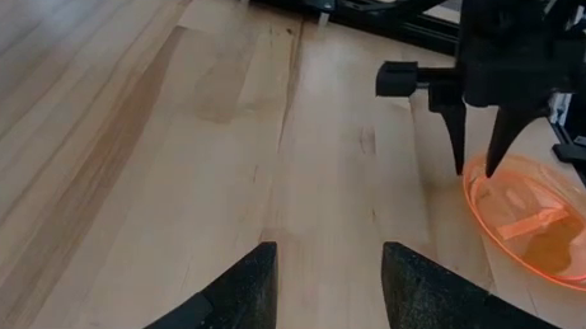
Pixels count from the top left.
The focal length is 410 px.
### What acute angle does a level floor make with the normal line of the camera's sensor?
42°.

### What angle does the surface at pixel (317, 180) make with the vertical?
90°.

